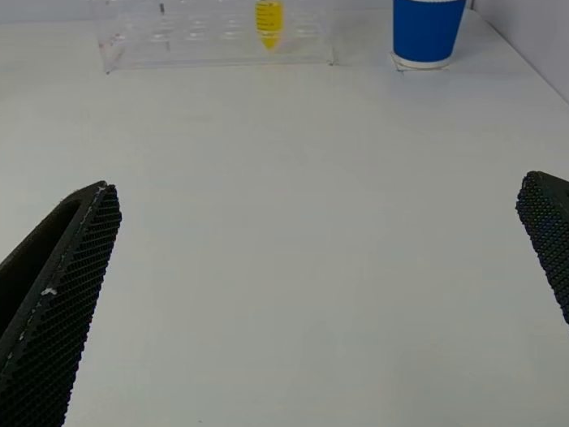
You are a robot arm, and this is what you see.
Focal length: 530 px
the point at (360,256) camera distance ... 30.9 centimeters
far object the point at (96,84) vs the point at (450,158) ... the point at (96,84)
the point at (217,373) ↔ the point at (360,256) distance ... 11.0 centimeters
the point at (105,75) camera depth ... 53.0 centimeters
